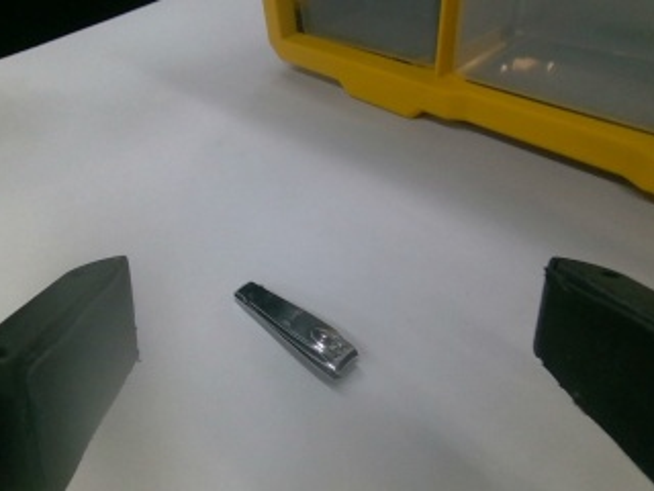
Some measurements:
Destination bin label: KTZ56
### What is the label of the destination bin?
The destination bin label is KTZ56.

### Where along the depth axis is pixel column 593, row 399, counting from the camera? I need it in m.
0.082 m

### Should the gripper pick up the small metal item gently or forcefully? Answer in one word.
Gently

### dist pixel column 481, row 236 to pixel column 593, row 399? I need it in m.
0.116 m

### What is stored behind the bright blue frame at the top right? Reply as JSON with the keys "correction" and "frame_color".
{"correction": "The frame at the top right is not blue, and nothing can be clearly made out behind it.", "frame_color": "yellow"}

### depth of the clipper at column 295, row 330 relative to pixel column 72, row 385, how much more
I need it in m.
0.092 m

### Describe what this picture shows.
A small silver nail clipper lies on a white surface between two dark gripper fingers, with part of a yellow-framed object with clear or grey panels behind it.

